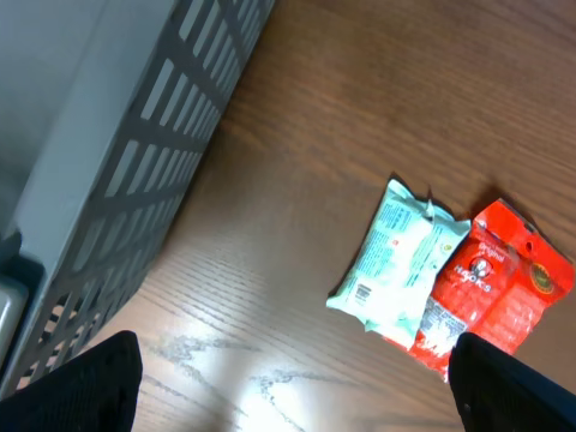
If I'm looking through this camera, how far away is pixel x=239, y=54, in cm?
27.0 cm.
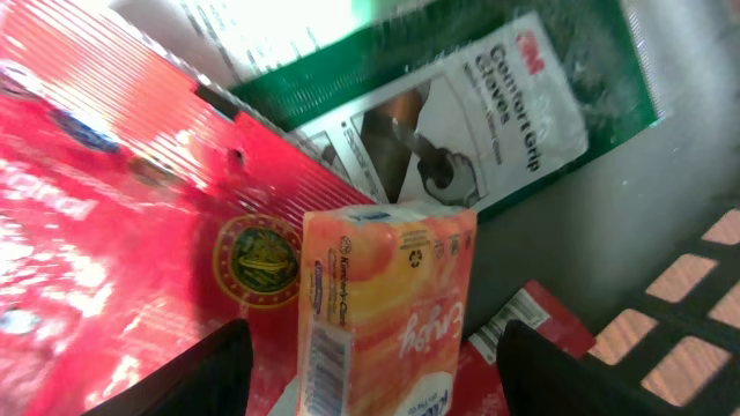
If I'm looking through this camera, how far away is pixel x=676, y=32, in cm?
16.3 cm.
